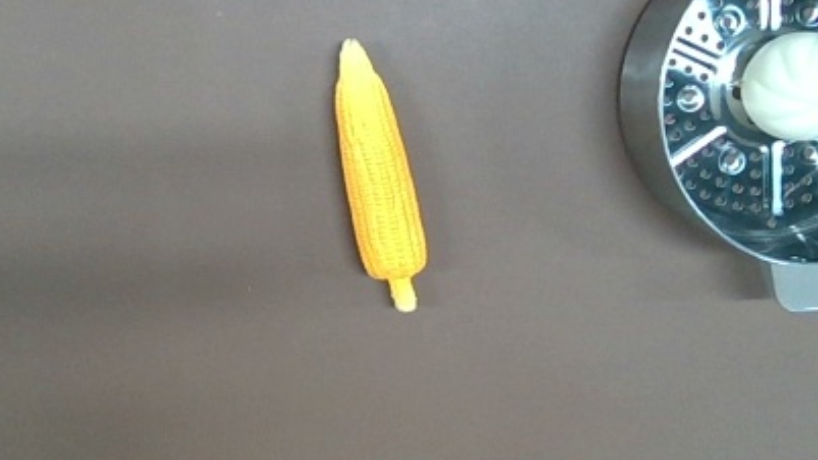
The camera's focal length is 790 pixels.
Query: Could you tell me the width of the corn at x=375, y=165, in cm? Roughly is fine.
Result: 5 centimeters
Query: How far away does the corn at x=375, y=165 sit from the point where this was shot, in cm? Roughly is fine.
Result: 57 centimeters
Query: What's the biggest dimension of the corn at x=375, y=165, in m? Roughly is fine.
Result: 0.21 meters
